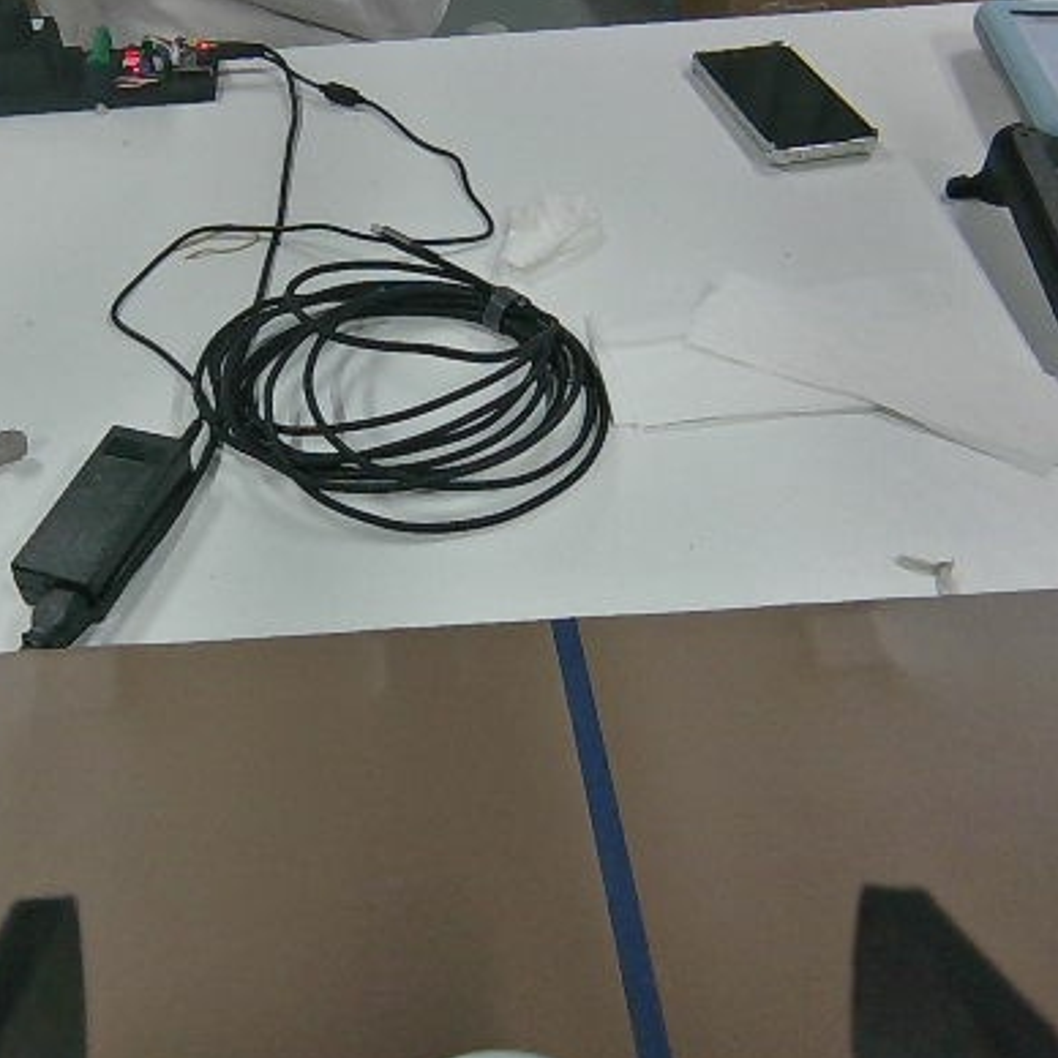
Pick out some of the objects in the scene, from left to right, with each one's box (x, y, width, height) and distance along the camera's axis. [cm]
black power adapter: [11, 425, 185, 224]; 62.9 cm
coiled black cable: [109, 46, 502, 488]; 68.6 cm
white paper sheet: [589, 322, 281, 106]; 71.3 cm
smartphone: [693, 41, 185, 125]; 92.1 cm

